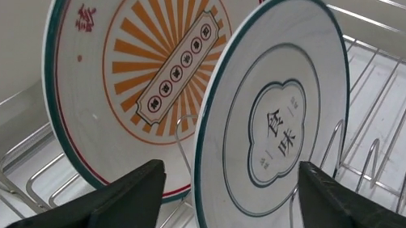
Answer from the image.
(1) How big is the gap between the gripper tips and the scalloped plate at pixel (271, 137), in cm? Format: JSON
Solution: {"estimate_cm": 6.3}
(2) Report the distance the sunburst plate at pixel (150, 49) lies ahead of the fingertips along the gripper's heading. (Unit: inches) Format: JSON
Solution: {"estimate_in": 3.5}
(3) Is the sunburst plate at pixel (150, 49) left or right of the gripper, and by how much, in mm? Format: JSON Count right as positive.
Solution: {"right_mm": -54}
